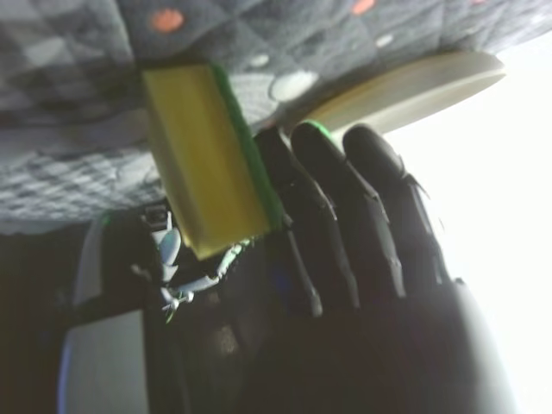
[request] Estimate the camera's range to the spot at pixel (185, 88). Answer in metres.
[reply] 0.100 m
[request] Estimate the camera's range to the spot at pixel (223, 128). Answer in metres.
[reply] 0.104 m
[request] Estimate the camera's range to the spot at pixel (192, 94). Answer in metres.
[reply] 0.102 m
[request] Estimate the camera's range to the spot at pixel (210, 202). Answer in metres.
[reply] 0.101 m
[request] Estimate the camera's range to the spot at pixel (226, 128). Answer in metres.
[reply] 0.104 m
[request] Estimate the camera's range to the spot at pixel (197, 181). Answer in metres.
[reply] 0.100 m
